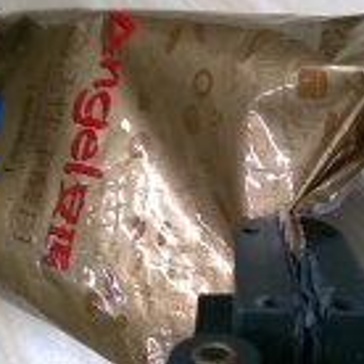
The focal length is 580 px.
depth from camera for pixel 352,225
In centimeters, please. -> 13.9 cm, roughly.
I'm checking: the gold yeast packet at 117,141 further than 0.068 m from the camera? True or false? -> true
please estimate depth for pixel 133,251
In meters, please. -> About 0.113 m.
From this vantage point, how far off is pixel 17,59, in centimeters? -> 17.0 cm.
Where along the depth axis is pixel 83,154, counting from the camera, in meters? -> 0.133 m from the camera.
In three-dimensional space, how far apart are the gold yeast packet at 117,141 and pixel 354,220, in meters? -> Around 0.061 m.
